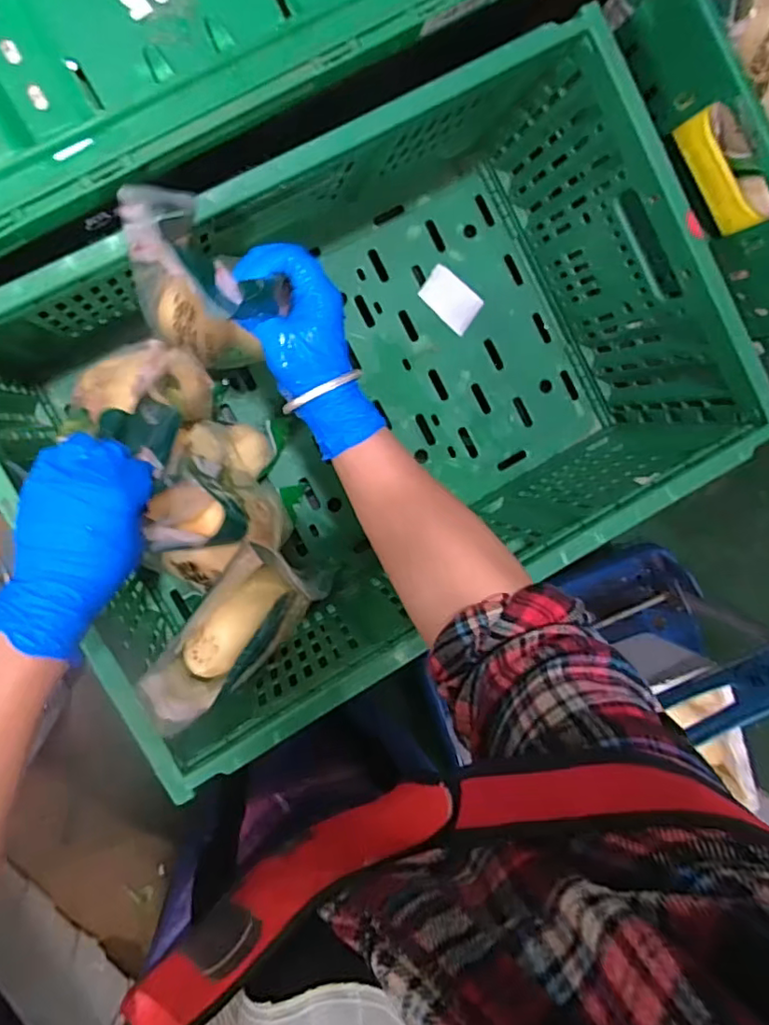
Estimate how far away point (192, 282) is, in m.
0.41
